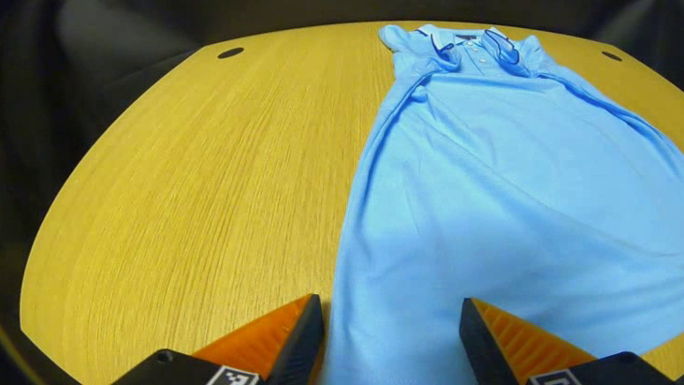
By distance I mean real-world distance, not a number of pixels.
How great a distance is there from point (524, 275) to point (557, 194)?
3.11 inches

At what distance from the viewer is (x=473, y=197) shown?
18.6 centimetres

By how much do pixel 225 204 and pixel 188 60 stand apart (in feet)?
1.688

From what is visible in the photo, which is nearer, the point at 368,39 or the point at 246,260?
the point at 246,260

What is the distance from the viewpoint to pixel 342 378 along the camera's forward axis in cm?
12.3

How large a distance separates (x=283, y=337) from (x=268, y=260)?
7.6 cm

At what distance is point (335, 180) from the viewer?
0.717 feet

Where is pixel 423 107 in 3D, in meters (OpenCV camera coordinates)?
(0.075, -0.092, 0.265)

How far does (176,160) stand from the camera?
0.267 meters

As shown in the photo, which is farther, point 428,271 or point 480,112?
point 480,112

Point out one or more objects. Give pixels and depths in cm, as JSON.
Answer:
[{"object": "shirt", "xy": [508, 220], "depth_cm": 16.8}]

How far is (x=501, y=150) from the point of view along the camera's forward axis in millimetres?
212

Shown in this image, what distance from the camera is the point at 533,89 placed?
0.273m

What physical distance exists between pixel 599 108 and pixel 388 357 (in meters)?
0.360

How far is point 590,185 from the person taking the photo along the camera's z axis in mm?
171

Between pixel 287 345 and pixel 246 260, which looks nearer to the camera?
pixel 287 345

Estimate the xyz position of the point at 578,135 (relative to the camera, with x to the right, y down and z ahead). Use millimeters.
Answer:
(219, -62, 211)

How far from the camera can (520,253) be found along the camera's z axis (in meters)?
0.151
